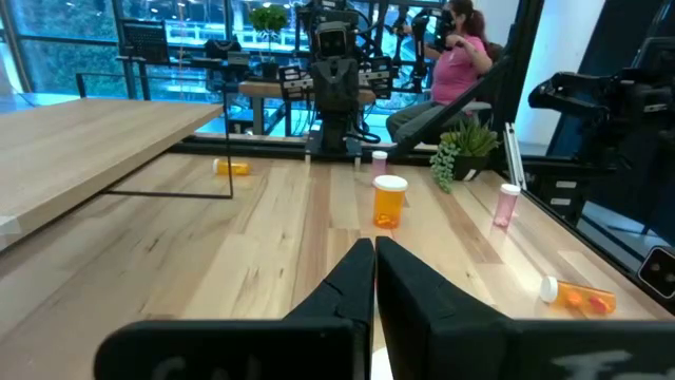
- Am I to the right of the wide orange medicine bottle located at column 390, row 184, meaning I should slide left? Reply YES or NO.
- NO
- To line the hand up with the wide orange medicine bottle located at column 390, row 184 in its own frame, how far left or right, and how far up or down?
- 5.7 centimeters right / 9.3 centimeters down.
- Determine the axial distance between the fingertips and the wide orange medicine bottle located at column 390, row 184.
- About 35.0 centimeters.
